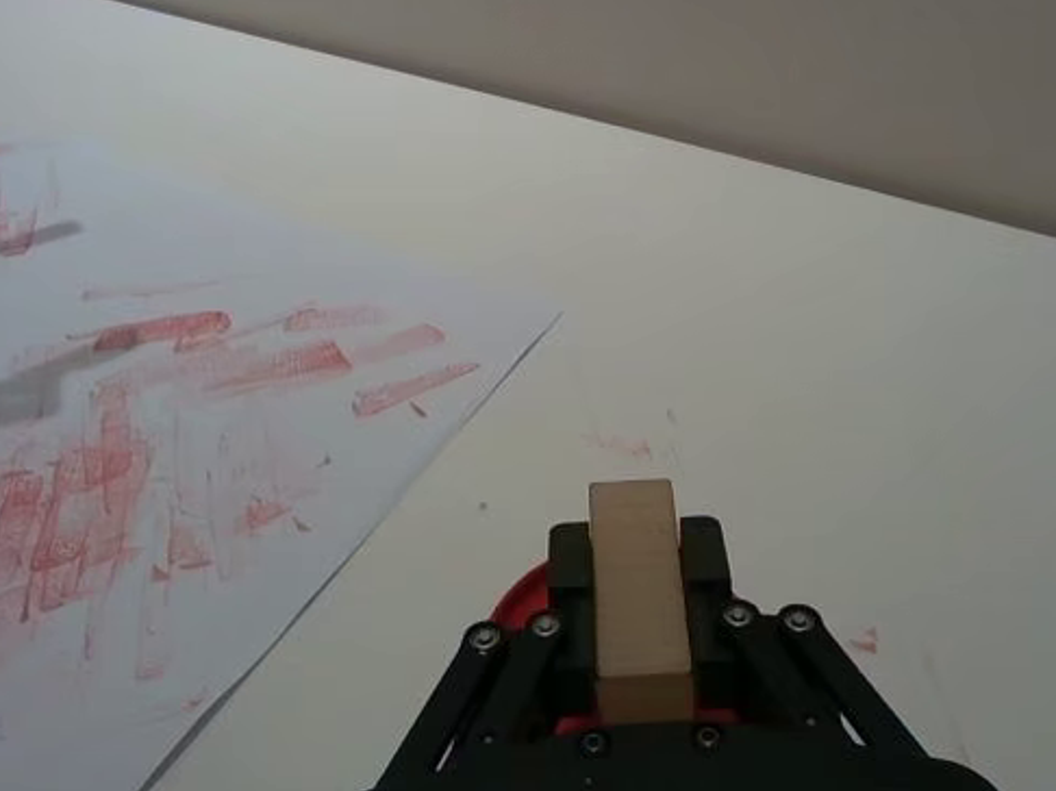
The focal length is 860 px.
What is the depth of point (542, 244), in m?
0.343
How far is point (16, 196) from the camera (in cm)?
35.2
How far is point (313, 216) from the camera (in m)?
0.350
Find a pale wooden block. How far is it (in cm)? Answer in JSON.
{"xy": [637, 607], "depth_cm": 15.0}
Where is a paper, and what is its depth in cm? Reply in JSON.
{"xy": [118, 459], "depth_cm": 24.7}
